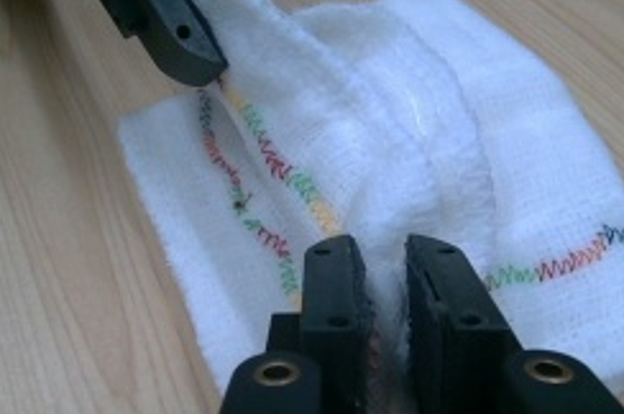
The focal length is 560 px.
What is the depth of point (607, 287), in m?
0.132
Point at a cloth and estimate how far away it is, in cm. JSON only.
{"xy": [407, 144], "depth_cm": 10.1}
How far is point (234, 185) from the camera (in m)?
0.143
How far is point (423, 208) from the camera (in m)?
0.101
